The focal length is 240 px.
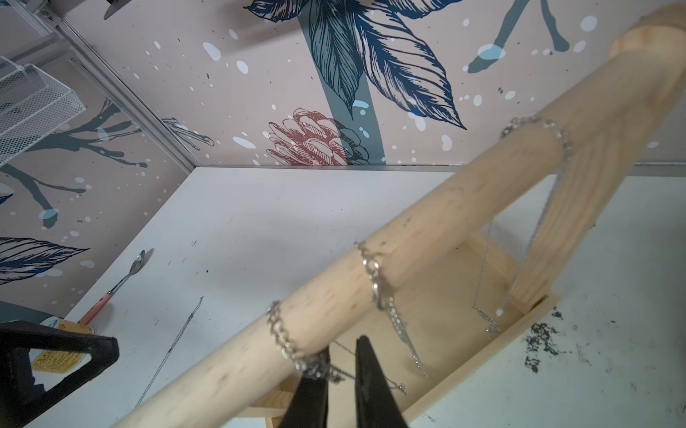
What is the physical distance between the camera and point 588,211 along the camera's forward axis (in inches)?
5.33

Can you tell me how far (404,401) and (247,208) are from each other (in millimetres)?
432

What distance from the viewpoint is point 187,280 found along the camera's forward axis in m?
0.46

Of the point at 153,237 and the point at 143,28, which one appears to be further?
the point at 153,237

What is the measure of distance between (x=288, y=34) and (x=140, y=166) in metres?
0.57

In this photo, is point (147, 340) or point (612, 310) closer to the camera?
point (612, 310)

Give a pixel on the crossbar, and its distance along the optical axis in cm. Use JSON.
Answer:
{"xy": [427, 222], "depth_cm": 7.3}

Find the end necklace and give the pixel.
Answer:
(278,333)

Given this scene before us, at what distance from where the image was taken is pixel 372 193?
430mm

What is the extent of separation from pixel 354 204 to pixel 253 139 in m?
0.33

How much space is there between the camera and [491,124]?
0.36 metres

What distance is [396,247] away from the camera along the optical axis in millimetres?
71

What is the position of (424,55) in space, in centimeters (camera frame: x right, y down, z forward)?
(11.4, -20.0, 33.0)

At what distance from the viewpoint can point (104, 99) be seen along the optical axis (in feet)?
1.94

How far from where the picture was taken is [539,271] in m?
0.20

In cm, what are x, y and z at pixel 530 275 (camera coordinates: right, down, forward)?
(16.2, 5.1, 20.6)

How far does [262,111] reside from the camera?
1.689 feet

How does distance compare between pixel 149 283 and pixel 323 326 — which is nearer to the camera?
pixel 323 326

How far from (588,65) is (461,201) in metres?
0.35
